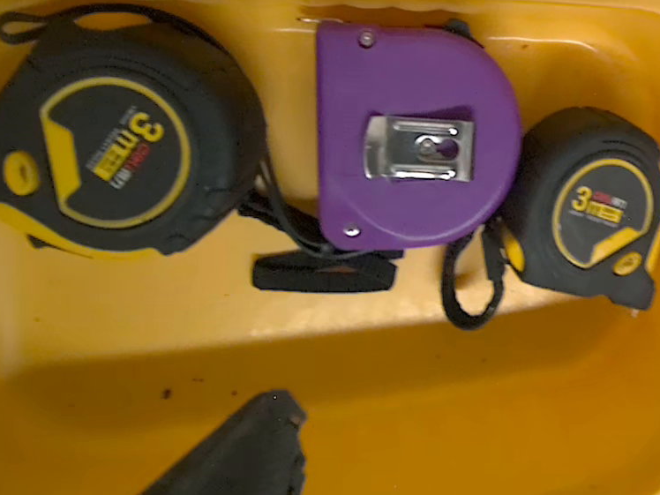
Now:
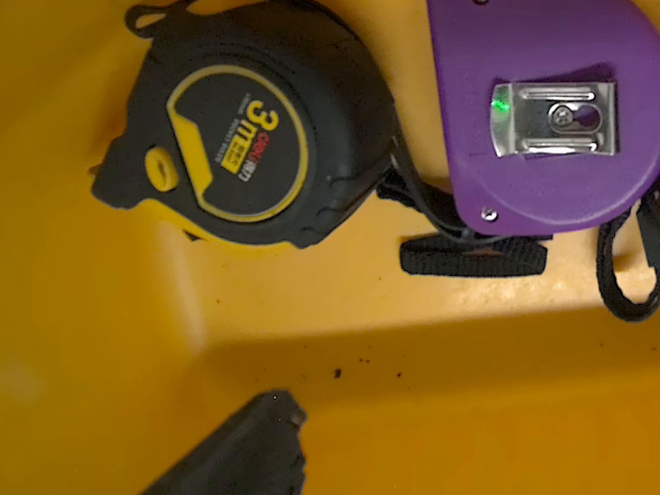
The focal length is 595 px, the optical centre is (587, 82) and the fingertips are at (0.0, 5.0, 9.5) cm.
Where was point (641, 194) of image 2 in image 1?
[486, 218]
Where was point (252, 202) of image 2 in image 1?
[121, 209]
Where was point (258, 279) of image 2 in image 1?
[88, 296]
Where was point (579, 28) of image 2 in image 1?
[446, 76]
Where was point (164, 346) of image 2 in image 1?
out of view
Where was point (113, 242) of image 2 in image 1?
out of view
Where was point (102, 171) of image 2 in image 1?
out of view
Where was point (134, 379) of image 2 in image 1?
out of view
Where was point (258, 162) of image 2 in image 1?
[134, 170]
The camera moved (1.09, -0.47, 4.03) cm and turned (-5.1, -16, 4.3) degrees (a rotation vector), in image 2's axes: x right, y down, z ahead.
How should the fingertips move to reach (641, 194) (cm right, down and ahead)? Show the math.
Same point in image 1: (486, 218)
Lens distortion: small, but non-square pixels can throw off triangulation
Depth ≈ 16.7 cm
Right of the camera = (x − centre x) × depth / focal length = (641 − 587) × 16.7 / 595 = 1.5 cm
Down from the camera = (y − centre y) × depth / focal length = (194 − 82) × 16.7 / 595 = 3.1 cm
From the fingertips = (right, down, depth) − fingertips = (1.5, 3.1, 16.7) − (0.0, 5.0, 9.5) = (1.5, -1.9, 7.2) cm
Would closing now pinch that exact spot? no
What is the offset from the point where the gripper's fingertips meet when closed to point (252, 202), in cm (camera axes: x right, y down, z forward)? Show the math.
Same point in image 1: (121, 209)
Lens distortion: small
Corrected for the turn = (121, 209) rotated by (5.1, 16, -4.3) degrees = (357, 163)
Disparity in x = 357 − 252 = 105 px
Pixels from centre = 357 − 587 = -230 px
Depth = (focal length × move right − pixels from centre × move ahead) / disparity = (595 × 1.09 − (-230) × 4.03) / 105 = (648.55 − (-926.9)) / 105 = 1575.45 / 105 = 15.0 cm
Right of the camera ≈ -8.4 cm
Down from the camera ≈ 2.8 cm
From the fingertips = (right, down, depth) − fingertips = (-8.4, 2.8, 15.0) − (0.0, 5.0, 9.5) = (-8.4, -2.2, 5.5) cm
Would closing now pinch that exact spot? no
